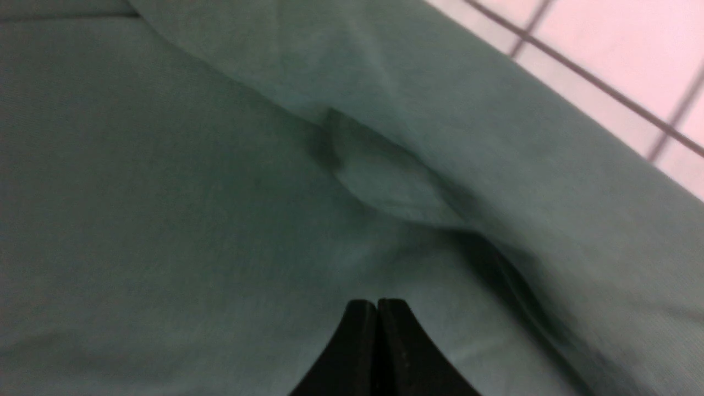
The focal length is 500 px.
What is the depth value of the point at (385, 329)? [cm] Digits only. 9.9
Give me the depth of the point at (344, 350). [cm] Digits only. 9.0
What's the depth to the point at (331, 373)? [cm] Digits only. 8.3
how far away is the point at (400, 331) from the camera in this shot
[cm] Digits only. 9.7
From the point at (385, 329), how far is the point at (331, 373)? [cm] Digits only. 1.9
